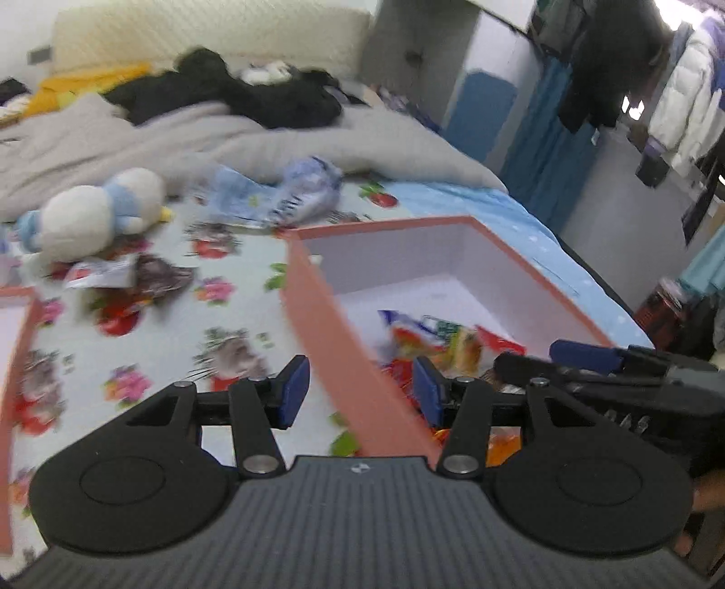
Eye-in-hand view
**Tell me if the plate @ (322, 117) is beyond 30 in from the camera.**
I can't tell, because I don't see any plate.

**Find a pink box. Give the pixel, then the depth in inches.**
(317, 335), 13.4 in

